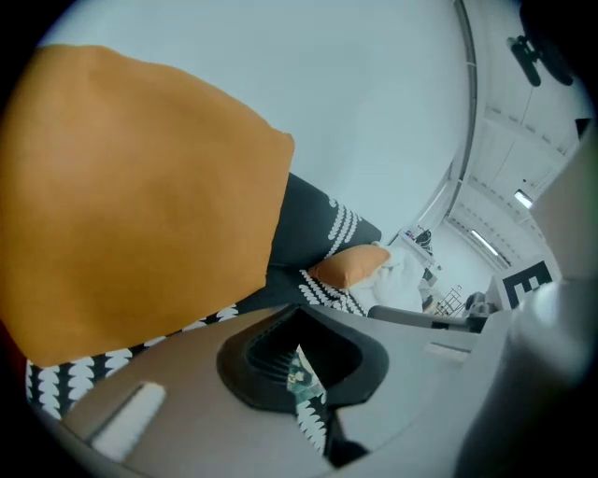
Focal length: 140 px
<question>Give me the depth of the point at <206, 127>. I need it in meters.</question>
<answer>0.112 meters.</answer>
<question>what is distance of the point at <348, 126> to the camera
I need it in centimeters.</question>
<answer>38.2 centimeters.</answer>
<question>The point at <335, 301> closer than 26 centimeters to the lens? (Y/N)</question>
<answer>N.</answer>
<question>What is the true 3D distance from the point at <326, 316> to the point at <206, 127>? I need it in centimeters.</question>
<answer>20.5 centimeters.</answer>
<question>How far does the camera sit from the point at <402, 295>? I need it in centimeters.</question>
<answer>52.2 centimeters.</answer>
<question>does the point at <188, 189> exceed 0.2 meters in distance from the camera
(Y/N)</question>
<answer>N.</answer>
